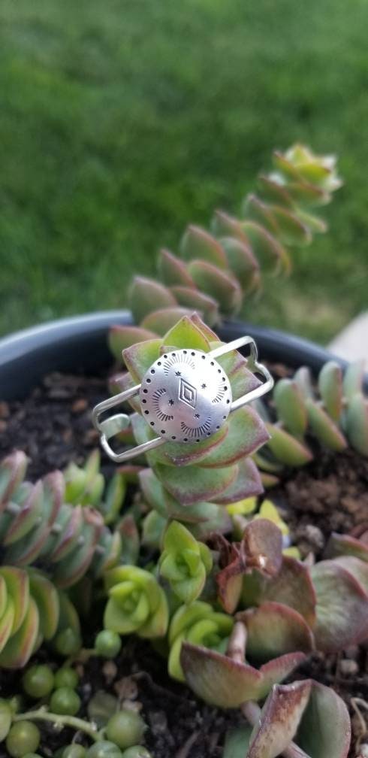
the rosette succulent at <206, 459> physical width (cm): 3.8
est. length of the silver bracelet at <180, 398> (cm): 4.7
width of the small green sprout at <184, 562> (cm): 1.6
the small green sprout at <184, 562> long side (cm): 2.5
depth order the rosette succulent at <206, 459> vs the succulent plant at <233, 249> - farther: succulent plant
